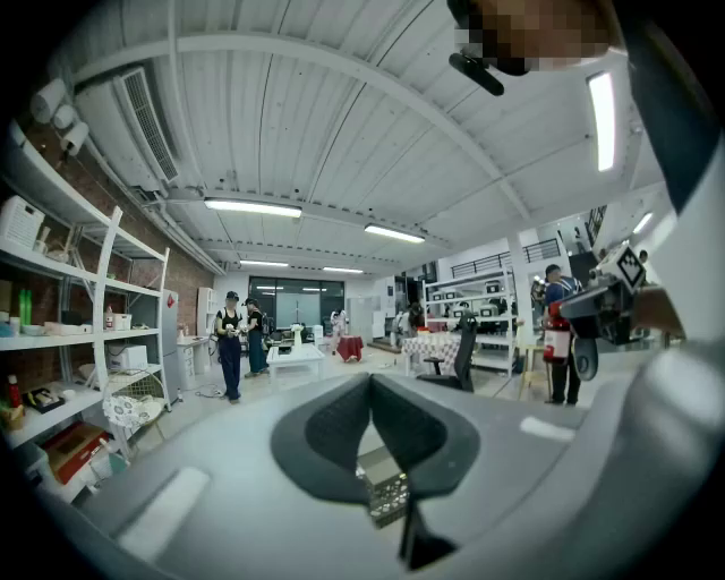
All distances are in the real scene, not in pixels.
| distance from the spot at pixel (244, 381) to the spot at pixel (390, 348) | 355 cm |
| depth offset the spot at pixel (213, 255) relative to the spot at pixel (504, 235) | 91 cm |
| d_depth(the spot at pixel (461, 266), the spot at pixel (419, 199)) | 441 cm |
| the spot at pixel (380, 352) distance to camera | 463 cm |
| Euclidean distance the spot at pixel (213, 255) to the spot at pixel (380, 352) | 532 cm |
